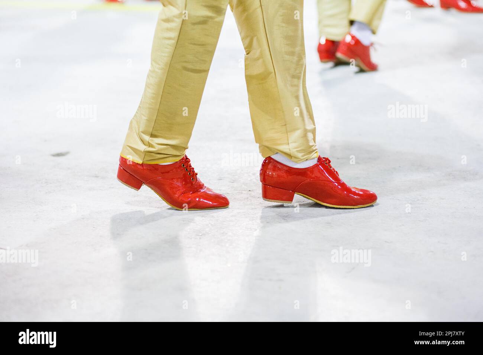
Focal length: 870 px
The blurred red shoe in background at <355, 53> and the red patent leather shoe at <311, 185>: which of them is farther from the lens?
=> the blurred red shoe in background
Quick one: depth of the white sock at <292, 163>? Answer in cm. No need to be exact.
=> 212cm
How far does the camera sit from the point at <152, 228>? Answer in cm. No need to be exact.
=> 201cm
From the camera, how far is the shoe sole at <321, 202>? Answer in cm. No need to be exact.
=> 214cm
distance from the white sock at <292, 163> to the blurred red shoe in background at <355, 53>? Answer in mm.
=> 1363mm
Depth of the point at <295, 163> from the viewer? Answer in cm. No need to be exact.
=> 212cm
